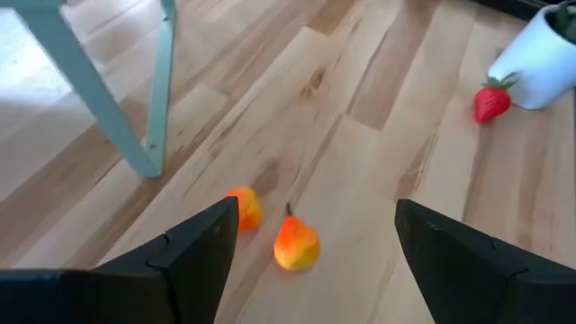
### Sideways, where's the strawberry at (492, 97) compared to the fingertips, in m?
Right: 0.188 meters.

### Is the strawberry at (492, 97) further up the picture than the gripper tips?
Yes.

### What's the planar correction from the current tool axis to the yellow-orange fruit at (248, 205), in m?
Left: 0.038 meters, down: 0.038 meters.

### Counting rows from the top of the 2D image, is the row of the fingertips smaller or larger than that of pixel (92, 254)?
Smaller.

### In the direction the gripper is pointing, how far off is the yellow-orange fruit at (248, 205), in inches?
3.1 inches.

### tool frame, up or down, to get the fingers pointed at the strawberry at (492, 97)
Up.

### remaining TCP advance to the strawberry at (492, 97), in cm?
19.3 centimeters.

